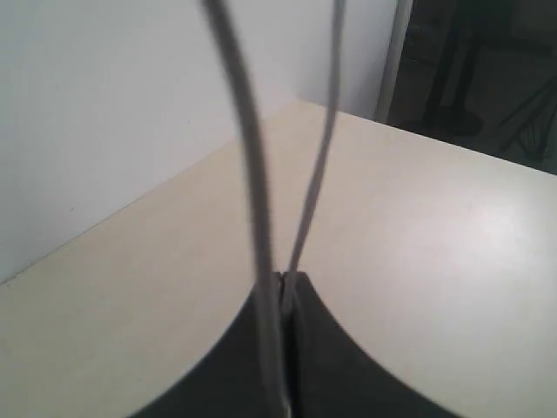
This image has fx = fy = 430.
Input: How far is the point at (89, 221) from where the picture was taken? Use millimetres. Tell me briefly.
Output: The point at (89, 221) sits about 560 millimetres away.
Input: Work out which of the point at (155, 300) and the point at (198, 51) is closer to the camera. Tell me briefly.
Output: It's the point at (155, 300).
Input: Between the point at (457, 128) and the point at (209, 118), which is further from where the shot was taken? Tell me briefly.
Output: I'd go with the point at (457, 128).
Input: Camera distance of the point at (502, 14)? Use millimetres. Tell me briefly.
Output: Somewhere near 2565 millimetres.
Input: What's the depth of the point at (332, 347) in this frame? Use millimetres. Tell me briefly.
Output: It's 78 millimetres away.
